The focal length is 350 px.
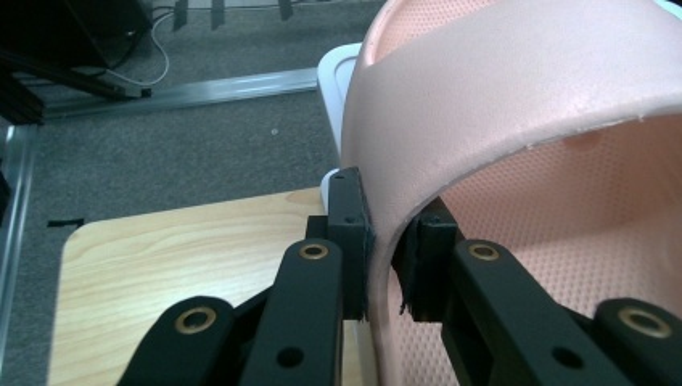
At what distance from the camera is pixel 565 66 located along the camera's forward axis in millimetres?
72

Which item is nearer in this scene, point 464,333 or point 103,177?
point 464,333

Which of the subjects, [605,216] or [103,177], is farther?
[103,177]

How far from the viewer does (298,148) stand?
109.4 centimetres

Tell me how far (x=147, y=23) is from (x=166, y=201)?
2.089 ft

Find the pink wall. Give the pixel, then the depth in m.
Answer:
(515,103), 0.072 m

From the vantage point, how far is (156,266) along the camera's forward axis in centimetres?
31.5

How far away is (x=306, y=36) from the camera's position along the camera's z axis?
1276mm

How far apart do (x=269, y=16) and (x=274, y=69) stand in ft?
0.853

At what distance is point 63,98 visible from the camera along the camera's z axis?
112.0 centimetres

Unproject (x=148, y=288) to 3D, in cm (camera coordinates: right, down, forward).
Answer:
(-17.0, 8.4, 30.7)

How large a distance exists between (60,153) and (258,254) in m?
1.094

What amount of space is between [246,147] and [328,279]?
3.543ft

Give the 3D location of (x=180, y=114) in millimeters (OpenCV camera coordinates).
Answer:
(-521, -255, 1131)

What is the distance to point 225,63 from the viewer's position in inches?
47.72

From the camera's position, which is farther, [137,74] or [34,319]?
[137,74]

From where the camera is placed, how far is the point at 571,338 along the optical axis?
5.2 cm

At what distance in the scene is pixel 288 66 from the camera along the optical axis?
3.988ft
